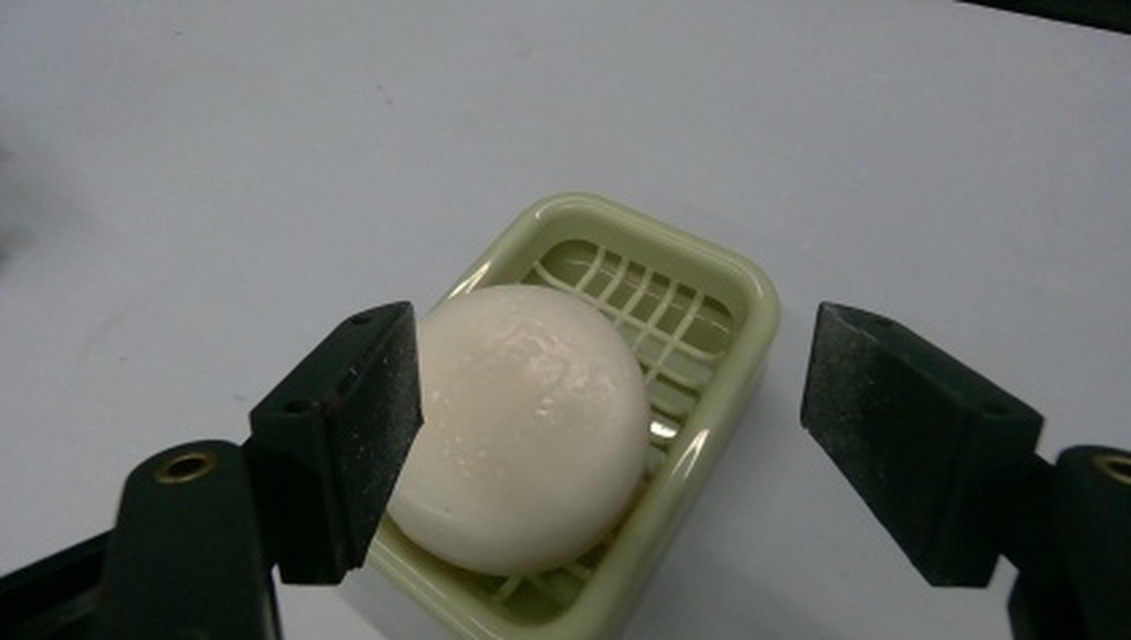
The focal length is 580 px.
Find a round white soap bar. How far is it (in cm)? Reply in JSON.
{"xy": [524, 468], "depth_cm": 11.9}
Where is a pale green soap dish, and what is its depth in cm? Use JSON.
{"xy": [681, 294], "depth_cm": 17.8}
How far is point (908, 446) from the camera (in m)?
0.075
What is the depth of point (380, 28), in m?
0.310
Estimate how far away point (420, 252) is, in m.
0.222
